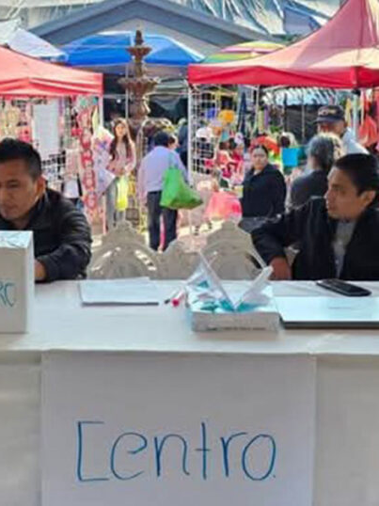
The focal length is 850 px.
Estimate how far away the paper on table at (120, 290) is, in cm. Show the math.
Opposite edges: (79, 292), (160, 292)
Actual size parallel to the image plane ≈ 21.3 cm
Apparent size = 160 - 79 = 81 px
Distance = focal length * actual size / apparent size = 850 * 21.3 / 81 = 223.5 cm
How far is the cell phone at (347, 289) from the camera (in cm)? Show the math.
Opposite edges: (319, 281), (369, 296)
Actual size parallel to the image plane ≈ 14.0 cm
Apparent size = sqrt((369 - 319)^2 + (296 - 281)^2) = 52 px
Distance = focal length * actual size / apparent size = 850 * 14.0 / 52 = 228.8 cm
